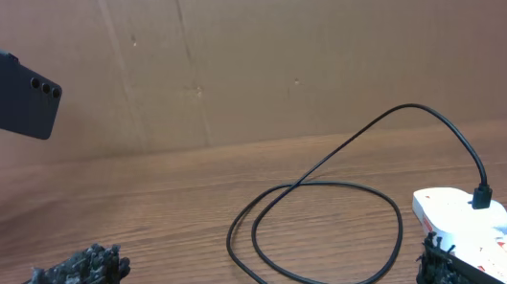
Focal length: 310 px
**Question:** Could you tell me how far to the left or right the black plug is from the fingers?
**Answer:** 19.0 cm right

**Question:** Along the line the hand is pointing, how far ahead of the fingertips does the black plug lie?
**Answer:** ~16.7 cm

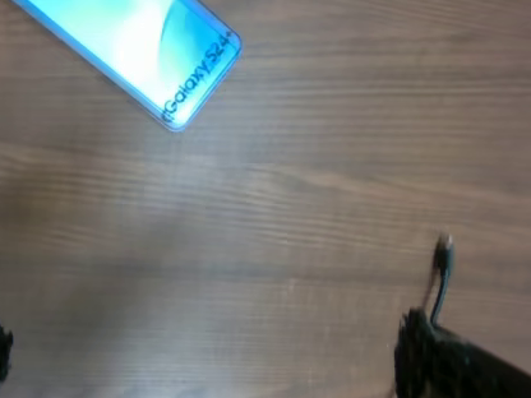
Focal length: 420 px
**Question:** Could you tell me how far to the left or right the phone is from the fingers?
**Answer:** 6.0 cm left

**Question:** Along the line the hand is pointing, how far ahead of the fingertips does the phone lie?
**Answer:** ~22.0 cm

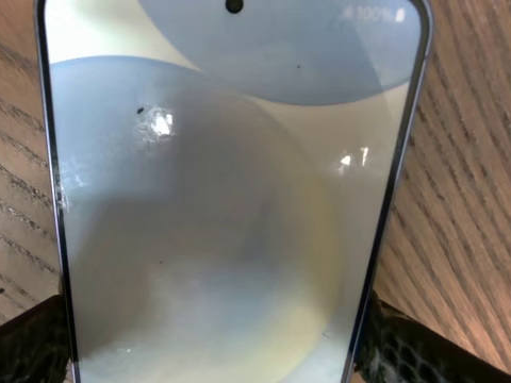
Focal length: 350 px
**Question:** Could you tell me how far to the left or right the phone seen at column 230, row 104 is from the fingers?
**Answer:** 0.3 cm right

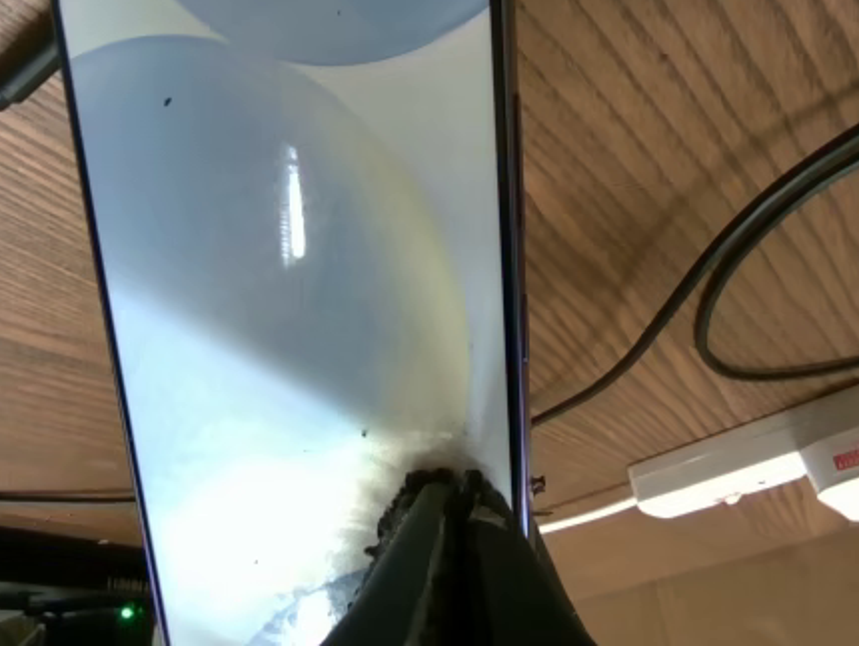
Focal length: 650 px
**Question:** Could you tell me how far to the left or right the phone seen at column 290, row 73 is from the fingers?
**Answer:** 2.4 cm left

